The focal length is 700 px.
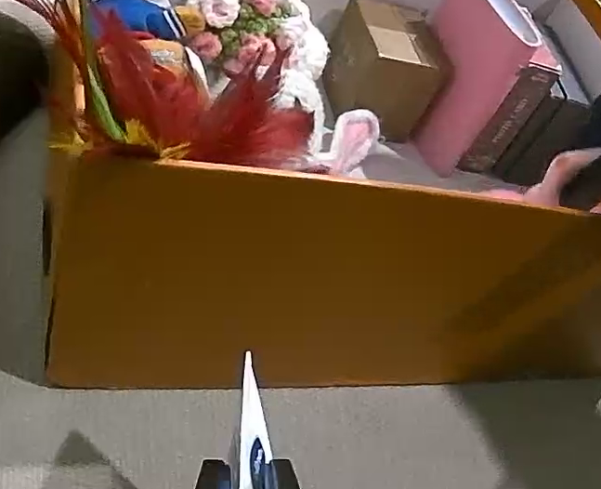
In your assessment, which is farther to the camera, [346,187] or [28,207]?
[28,207]

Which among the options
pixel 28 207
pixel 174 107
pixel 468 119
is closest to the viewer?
pixel 174 107

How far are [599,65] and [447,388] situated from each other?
8.46 inches

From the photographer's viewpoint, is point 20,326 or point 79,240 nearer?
point 79,240

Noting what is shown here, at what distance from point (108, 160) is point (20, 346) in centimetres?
12.6

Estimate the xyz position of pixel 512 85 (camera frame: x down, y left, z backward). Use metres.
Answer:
(-0.085, -0.112, -0.349)

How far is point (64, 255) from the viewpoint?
18.2cm

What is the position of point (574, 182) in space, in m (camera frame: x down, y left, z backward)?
(-0.025, -0.102, -0.245)

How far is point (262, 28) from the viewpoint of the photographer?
1.009 ft

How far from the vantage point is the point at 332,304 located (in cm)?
23.0

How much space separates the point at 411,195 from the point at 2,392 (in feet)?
0.533

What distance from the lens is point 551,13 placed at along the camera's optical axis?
40.8cm

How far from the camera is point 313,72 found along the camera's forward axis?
331 mm

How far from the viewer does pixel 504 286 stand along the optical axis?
0.244m

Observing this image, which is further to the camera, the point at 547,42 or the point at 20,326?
the point at 547,42

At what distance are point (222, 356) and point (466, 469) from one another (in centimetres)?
12.1

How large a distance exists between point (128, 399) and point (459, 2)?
268 mm

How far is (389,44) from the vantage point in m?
0.354

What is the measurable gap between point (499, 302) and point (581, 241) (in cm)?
4.0

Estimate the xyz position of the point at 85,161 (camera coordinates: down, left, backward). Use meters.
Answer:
(-0.020, 0.050, -0.156)

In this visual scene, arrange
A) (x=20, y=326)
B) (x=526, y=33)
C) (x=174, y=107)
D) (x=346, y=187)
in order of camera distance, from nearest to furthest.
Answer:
(x=346, y=187)
(x=174, y=107)
(x=20, y=326)
(x=526, y=33)

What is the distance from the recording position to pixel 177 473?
24.0cm

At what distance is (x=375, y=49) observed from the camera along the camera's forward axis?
0.349m
